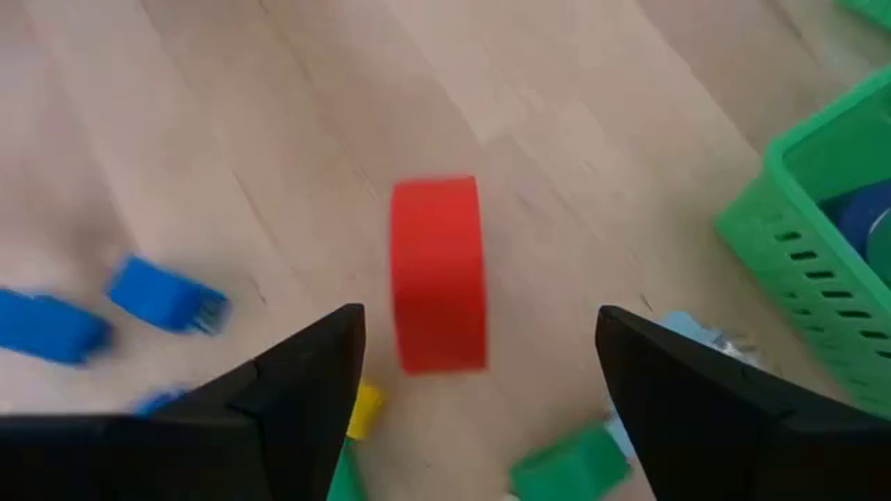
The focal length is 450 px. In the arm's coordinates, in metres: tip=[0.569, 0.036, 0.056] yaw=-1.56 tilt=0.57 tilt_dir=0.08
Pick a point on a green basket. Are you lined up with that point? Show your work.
Green basket: pixel (822, 237)
Where the gripper would land: (485, 329)
Offset right in the image ≈ 0.089 m
Offset up in the image ≈ 0.024 m
Image right, in the arm's axes = (cos(yaw), sin(yaw)) = (cos(-1.56), sin(-1.56)) = (0.011, -1.000)
Image up, in the arm's axes = (-sin(yaw), cos(yaw)) = (1.000, 0.011)
Move = offset right · image right + offset up · image up = 0.089 · (0.011, -1.000) + 0.024 · (1.000, 0.011) = (0.025, -0.089) m
New position = tip + move = (0.569, 0.036) + (0.025, -0.089) = (0.594, -0.053) m
Length of the move = √(0.025² + (-0.089)²) = 0.092 m
Lined up (within 0.02 m)? 0.092 ≥ 0.02, so no
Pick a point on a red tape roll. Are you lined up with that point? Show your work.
Red tape roll: pixel (439, 273)
Where the gripper would land: (485, 329)
Offset right in the image ≈ -0.012 m
Offset up in the image ≈ 0.014 m
Image right, in the arm's axes = (cos(yaw), sin(yaw)) = (cos(-1.56), sin(-1.56)) = (0.011, -1.000)
Image up, in the arm's axes = (-sin(yaw), cos(yaw)) = (1.000, 0.011)
Move = offset right · image right + offset up · image up = -0.012 · (0.011, -1.000) + 0.014 · (1.000, 0.011) = (0.014, 0.012) m
New position = tip + move = (0.569, 0.036) + (0.014, 0.012) = (0.583, 0.048) m
Length of the move = √(0.014² + 0.012²) = 0.018 m
Lined up (within 0.02 m)? 0.018 < 0.02, so yes
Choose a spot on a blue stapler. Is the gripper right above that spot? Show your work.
Blue stapler: pixel (164, 295)
Where the gripper would land: (485, 329)
Offset right in the image ≈ -0.109 m
Offset up in the image ≈ 0.012 m
Image right, in the arm's axes = (cos(yaw), sin(yaw)) = (cos(-1.56), sin(-1.56)) = (0.011, -1.000)
Image up, in the arm's axes = (-sin(yaw), cos(yaw)) = (1.000, 0.011)
Move = offset right · image right + offset up · image up = -0.109 · (0.011, -1.000) + 0.012 · (1.000, 0.011) = (0.011, 0.109) m
New position = tip + move = (0.569, 0.036) + (0.011, 0.109) = (0.580, 0.145) m
Length of the move = √(0.011² + 0.109²) = 0.110 m
Lined up (within 0.02 m)? 0.110 ≥ 0.02, so no
